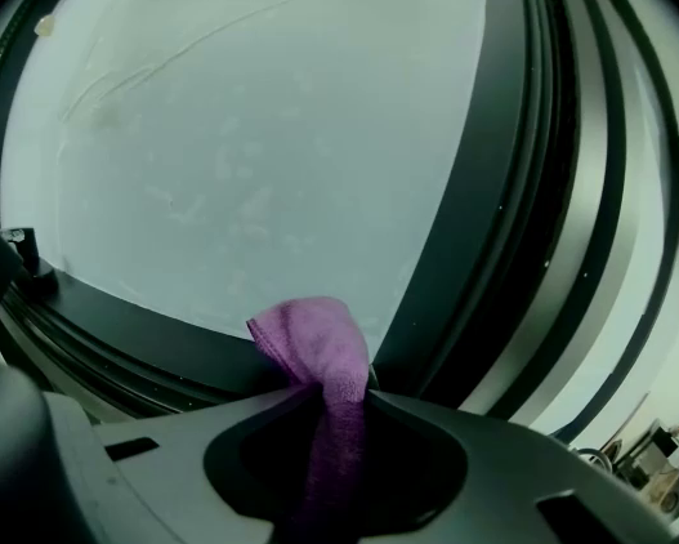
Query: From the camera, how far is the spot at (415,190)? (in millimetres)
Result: 120 mm
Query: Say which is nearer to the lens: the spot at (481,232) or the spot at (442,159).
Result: the spot at (481,232)
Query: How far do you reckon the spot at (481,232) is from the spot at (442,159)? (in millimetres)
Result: 63 mm
